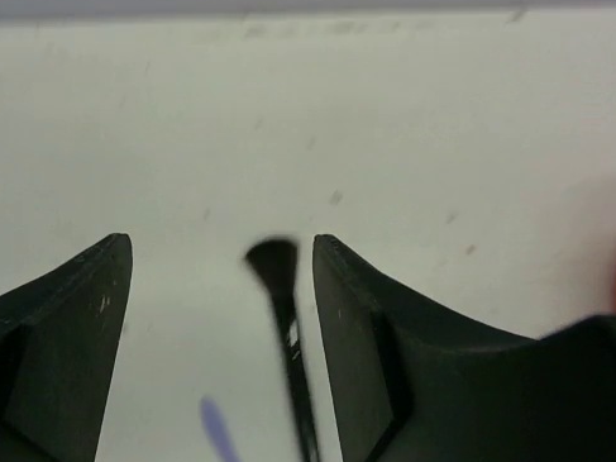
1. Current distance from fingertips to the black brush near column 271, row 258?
20.7 cm
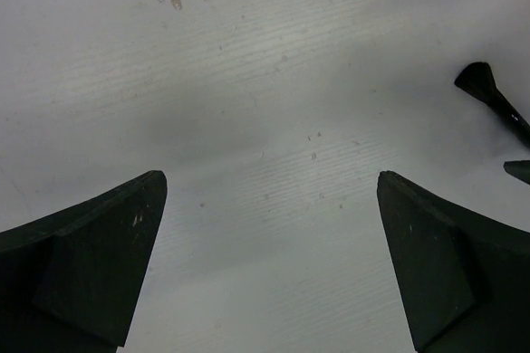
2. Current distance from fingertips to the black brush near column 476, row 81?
20.4 cm
